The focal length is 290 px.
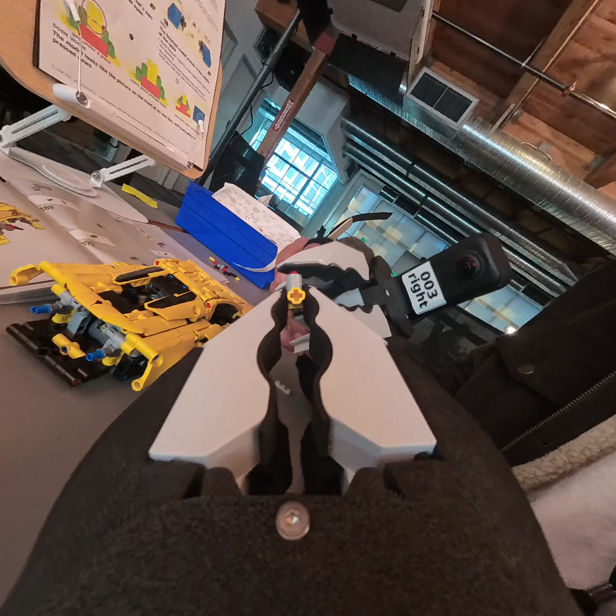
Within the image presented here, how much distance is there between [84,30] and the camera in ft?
1.099

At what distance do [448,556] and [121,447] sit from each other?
66 millimetres

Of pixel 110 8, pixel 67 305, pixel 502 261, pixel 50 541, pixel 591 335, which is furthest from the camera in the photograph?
pixel 110 8

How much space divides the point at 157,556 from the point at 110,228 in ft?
1.500

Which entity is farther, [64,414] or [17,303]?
[17,303]

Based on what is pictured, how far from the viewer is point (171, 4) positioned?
16.96 inches

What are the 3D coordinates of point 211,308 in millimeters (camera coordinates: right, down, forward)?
(-89, 1, 264)

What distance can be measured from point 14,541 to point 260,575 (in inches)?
5.69

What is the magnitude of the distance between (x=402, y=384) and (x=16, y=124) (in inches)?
22.83

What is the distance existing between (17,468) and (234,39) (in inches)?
227.63

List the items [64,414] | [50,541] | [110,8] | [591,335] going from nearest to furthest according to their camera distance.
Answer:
[50,541], [64,414], [591,335], [110,8]

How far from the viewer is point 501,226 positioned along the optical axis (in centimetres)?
505.5

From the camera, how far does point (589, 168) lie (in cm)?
355.9

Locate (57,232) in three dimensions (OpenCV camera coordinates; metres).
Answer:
(-0.253, -0.074, 0.288)

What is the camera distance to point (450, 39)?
11.243 ft

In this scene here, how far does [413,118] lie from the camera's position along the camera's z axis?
11.589 ft

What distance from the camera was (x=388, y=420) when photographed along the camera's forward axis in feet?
0.233

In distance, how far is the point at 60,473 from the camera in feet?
0.462

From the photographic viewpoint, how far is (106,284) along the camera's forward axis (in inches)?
8.34

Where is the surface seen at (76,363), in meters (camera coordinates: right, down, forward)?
(-0.150, 0.037, 0.183)

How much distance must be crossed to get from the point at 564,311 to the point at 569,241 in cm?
584.2

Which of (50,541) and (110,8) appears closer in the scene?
(50,541)

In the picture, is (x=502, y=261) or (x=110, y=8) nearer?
(x=502, y=261)
